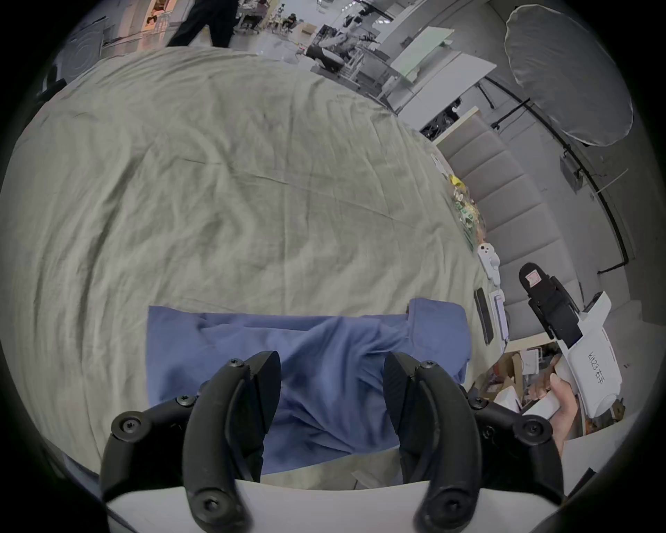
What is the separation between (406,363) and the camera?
9.3 centimetres

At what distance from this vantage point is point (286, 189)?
246 mm

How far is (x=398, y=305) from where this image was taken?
0.907ft

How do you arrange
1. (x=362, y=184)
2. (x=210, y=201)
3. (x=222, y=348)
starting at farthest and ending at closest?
(x=362, y=184), (x=210, y=201), (x=222, y=348)

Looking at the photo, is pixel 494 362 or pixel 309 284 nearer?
pixel 309 284

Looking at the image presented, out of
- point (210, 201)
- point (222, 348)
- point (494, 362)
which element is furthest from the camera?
point (494, 362)

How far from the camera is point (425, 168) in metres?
0.606

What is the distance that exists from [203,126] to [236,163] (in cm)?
10.5

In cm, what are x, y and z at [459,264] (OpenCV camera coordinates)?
(33.0, -0.7, 45.3)

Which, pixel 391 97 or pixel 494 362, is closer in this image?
pixel 494 362

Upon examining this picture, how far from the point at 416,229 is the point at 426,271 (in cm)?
9.7

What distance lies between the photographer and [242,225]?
19.7 centimetres

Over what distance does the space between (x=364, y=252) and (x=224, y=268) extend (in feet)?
0.607

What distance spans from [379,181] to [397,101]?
12.315 ft

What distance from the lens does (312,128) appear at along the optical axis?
0.338m

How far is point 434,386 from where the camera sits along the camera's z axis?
65 mm

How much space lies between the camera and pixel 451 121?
247.8 centimetres

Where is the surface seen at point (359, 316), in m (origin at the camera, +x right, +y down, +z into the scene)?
(0.032, 0.060, 0.236)

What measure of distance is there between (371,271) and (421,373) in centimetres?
20.2

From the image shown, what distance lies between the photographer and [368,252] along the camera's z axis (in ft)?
0.929

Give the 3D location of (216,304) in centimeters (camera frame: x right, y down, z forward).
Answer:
(-10.6, 3.4, 15.8)

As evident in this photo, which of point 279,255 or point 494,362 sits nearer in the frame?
point 279,255

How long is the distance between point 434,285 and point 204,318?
0.371 meters
